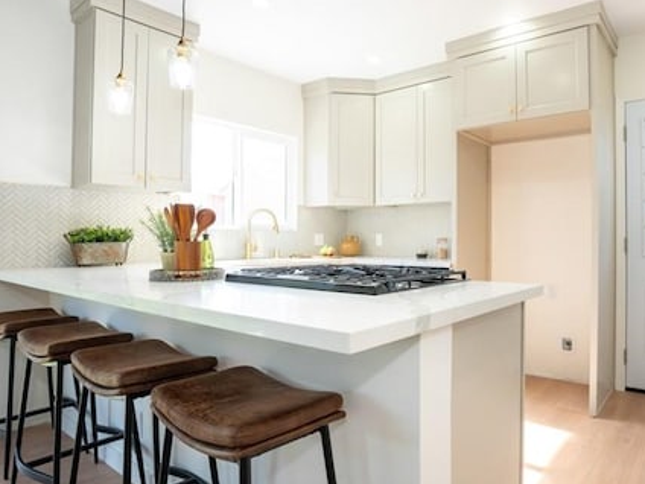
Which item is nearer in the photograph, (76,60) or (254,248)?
(76,60)

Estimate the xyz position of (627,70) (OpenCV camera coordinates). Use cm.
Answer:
(222, -125, 312)

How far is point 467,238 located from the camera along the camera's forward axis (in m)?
3.56

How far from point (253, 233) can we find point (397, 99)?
175 cm

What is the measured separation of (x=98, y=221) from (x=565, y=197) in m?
3.37

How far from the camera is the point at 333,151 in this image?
4.26m

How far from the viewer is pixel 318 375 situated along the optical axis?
1.35 metres

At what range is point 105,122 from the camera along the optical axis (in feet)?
9.96

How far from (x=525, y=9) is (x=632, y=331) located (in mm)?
2360

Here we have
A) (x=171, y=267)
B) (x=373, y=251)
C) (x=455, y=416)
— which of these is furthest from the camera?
(x=373, y=251)

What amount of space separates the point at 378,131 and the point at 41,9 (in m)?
2.52

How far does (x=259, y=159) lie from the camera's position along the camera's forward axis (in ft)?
14.1

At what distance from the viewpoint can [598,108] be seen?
109 inches

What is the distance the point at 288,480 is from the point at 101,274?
1.39m

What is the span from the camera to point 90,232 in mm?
3023

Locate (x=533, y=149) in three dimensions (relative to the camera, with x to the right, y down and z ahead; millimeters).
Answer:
(1749, -764, 3644)

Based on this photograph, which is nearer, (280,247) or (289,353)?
(289,353)

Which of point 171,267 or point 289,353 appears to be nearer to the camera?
point 289,353

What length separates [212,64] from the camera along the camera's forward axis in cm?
381

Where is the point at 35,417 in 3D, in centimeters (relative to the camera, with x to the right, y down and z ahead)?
(-170, 106, 303)

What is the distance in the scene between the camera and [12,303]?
296cm

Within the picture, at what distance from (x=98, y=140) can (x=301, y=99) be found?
2002mm

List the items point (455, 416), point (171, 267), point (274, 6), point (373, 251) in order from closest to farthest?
point (455, 416)
point (171, 267)
point (274, 6)
point (373, 251)
